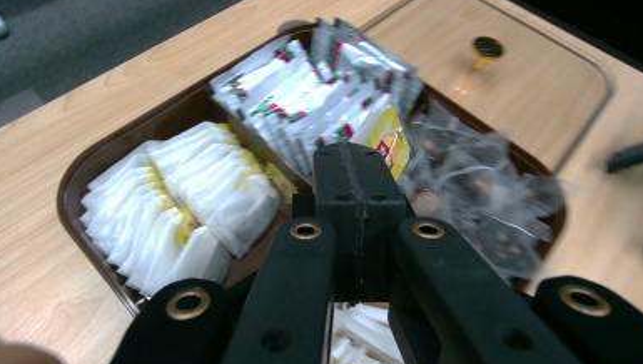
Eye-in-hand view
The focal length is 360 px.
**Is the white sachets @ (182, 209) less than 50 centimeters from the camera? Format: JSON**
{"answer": true}

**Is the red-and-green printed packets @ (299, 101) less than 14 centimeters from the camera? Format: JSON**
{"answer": false}

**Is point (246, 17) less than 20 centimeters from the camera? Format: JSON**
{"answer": false}

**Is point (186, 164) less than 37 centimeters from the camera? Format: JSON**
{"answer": true}

